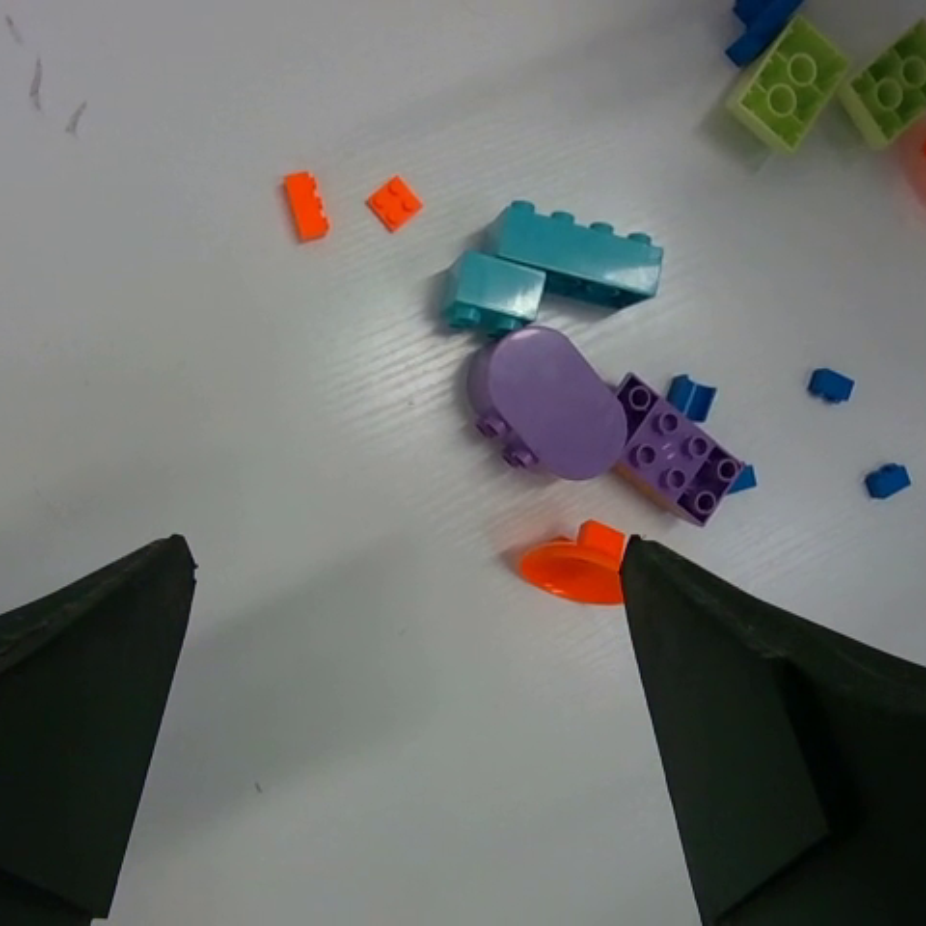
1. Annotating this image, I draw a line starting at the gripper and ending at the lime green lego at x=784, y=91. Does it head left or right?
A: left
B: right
B
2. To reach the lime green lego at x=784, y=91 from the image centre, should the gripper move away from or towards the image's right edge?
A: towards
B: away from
A
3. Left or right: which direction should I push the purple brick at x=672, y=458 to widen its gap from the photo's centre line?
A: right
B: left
A
